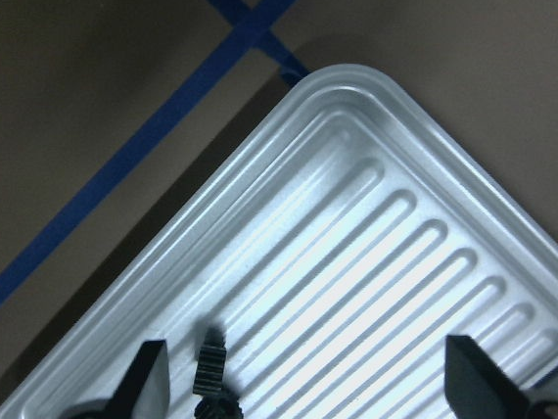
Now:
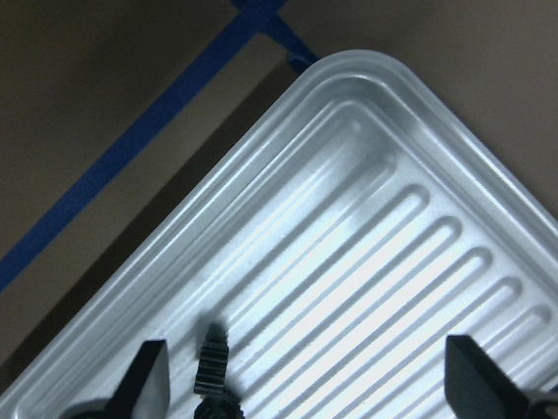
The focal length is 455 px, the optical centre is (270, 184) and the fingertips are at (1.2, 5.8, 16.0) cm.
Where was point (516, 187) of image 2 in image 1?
[497, 191]
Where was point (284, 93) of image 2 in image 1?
[277, 105]
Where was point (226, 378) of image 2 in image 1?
[224, 377]
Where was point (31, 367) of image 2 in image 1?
[37, 370]
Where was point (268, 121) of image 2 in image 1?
[262, 131]
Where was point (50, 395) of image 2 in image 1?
[55, 396]
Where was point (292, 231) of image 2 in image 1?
[286, 235]
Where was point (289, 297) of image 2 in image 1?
[284, 298]
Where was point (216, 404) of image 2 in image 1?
[215, 402]
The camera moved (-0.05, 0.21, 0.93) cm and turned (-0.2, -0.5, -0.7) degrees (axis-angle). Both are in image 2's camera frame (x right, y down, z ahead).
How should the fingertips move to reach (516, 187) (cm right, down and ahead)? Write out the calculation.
Match in image 1: (497, 191)
Lens distortion: small
Corrected for the turn = (497, 191) rotated by (0.2, 0.5, 0.7) degrees = (502, 192)
Disparity in x = 502 - 516 = -14 px
Pixels from centre = 502 - 270 = 232 px
Depth = (focal length · move right - pixels from centre · move ahead) / disparity = (455 · (-0.05) - 232 · 0.93) / (-14) = (-22.75 - 215.76) / (-14) = -238.51 / (-14) = 17.0 cm
Right of the camera = (x - centre x) · depth / focal length = (516 - 270) · 17.0 / 455 = 9.2 cm
Down from the camera = (y - centre y) · depth / focal length = (187 - 184) · 17.0 / 455 = 0.1 cm
From the fingertips = (right, down, depth) - fingertips = (9.2, 0.1, 17.0) - (1.2, 5.8, 16.0) = (8.0, -5.7, 1.0) cm
Between the fingers? no
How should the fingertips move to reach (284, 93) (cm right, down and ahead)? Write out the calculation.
Match in image 1: (277, 105)
Lens distortion: small
Corrected for the turn = (277, 105) rotated by (0.2, 0.5, 0.7) degrees = (282, 103)
Disparity in y = 103 - 93 = 10 px
Pixels from centre = 103 - 184 = -81 px
Depth = (focal length · move down - pixels from centre · move ahead) / disparity = (455 · 0.21 - (-81) · 0.93) / 10 = (95.55 - (-75.33)) / 10 = 170.88 / 10 = 17.1 cm
Right of the camera = (x - centre x) · depth / focal length = (284 - 270) · 17.1 / 455 = 0.5 cm
Down from the camera = (y - centre y) · depth / focal length = (93 - 184) · 17.1 / 455 = -3.4 cm
From the fingertips = (right, down, depth) - fingertips = (0.5, -3.4, 17.1) - (1.2, 5.8, 16.0) = (-0.7, -9.2, 1.1) cm
Between the fingers? no
